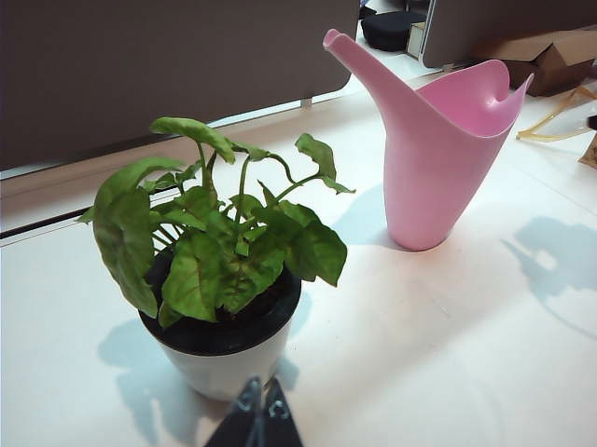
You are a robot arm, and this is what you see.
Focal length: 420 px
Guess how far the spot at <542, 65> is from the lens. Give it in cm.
89.8 cm
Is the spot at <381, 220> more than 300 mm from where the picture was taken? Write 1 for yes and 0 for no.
1
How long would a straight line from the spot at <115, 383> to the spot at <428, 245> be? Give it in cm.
39.8 cm
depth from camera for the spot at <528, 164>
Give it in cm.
74.4 cm
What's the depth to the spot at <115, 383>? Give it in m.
0.415 m
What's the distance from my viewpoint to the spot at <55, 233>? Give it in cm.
56.4 cm
